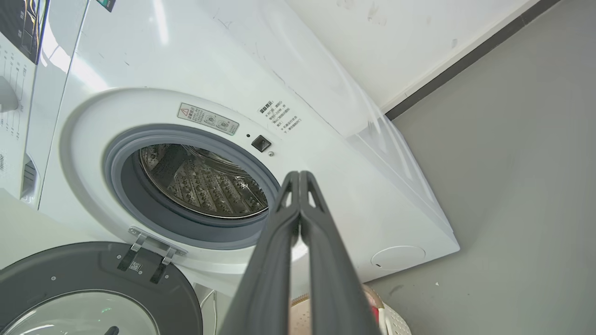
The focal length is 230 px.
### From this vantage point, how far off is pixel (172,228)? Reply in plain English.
Close to 0.533 m.

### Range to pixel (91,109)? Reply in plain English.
The depth is 0.318 m.

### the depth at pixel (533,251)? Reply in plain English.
That's 0.395 m.

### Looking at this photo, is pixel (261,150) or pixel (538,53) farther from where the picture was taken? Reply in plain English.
Pixel (538,53) is the more distant one.

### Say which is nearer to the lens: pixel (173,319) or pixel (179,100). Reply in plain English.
Closer: pixel (179,100)

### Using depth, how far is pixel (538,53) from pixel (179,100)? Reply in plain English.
Estimated: 0.923 m.

